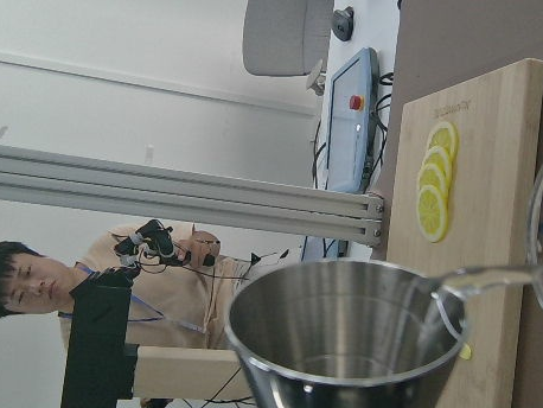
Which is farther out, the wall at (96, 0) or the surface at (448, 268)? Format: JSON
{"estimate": "wall at (96, 0)"}
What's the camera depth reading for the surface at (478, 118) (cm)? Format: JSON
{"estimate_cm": 51}
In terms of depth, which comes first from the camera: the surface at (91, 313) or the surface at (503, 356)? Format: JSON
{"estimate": "surface at (503, 356)"}
